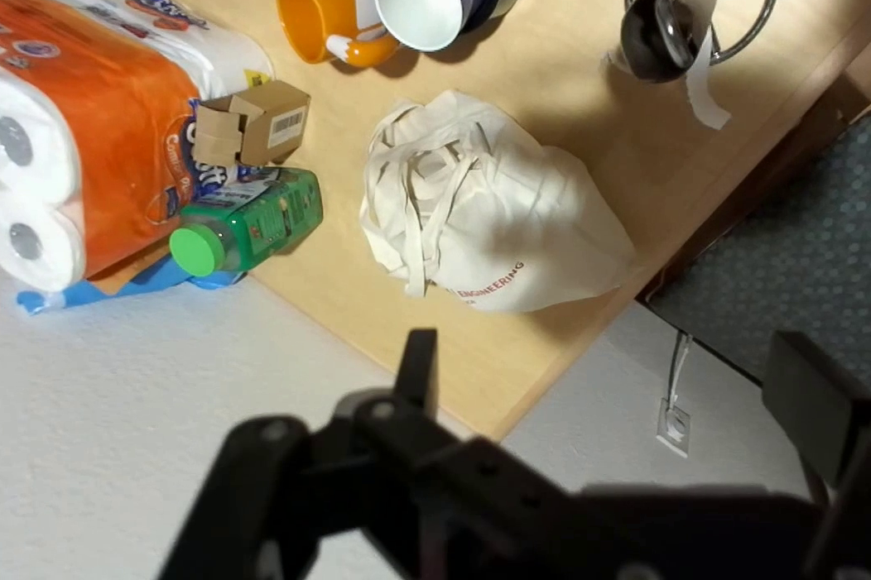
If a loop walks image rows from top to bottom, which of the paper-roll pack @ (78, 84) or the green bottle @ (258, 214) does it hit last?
the green bottle
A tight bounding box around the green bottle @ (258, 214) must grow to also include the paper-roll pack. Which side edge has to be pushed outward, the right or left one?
left
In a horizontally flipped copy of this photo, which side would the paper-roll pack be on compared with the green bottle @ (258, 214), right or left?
right
